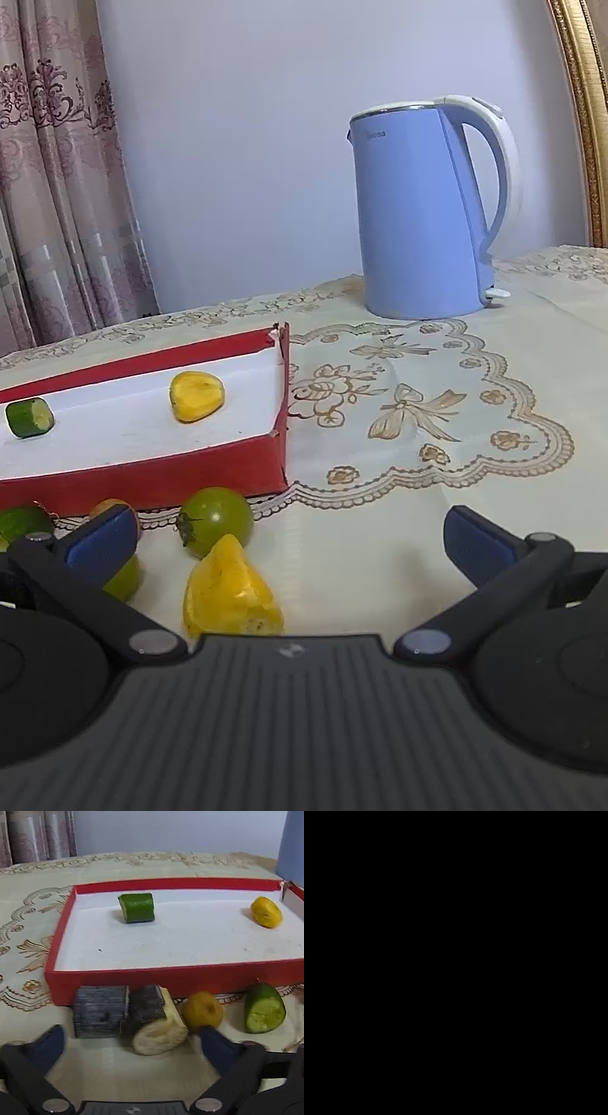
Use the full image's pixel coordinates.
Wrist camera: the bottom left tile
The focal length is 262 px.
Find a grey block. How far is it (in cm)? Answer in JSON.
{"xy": [100, 1012], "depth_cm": 15.7}
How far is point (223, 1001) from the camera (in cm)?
19.6
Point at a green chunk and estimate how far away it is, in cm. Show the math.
Pixel: (137, 908)
Edge pixels: (121, 909), (154, 906)
Size in pixels = sqrt((154 - 121)^2 + (909 - 906)^2) = 33 px
Actual size ≈ 3.6 cm
Distance from the camera = focal length * actual size / size in pixels = 262 * 3.6 / 33 = 28.6 cm
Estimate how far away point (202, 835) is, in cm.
108.1
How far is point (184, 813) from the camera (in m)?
1.040
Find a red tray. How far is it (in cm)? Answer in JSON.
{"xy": [205, 979], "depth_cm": 18.6}
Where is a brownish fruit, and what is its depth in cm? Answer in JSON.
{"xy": [203, 1013], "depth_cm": 16.2}
